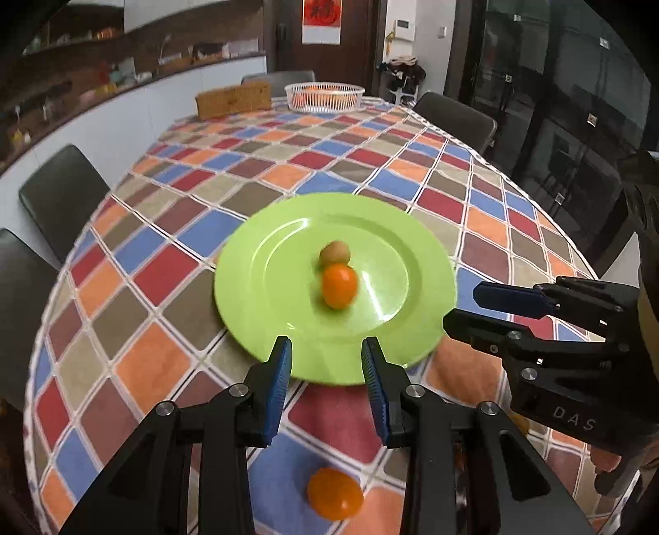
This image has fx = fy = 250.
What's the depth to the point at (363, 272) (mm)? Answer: Its depth is about 231 millimeters.
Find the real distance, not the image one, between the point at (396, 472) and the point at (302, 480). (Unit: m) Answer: That's roughly 0.062 meters.
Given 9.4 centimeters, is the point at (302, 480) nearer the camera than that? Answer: No
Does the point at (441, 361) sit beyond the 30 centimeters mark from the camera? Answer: No
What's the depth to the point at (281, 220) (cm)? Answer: The camera is 26.0 centimeters from the point at (281, 220).
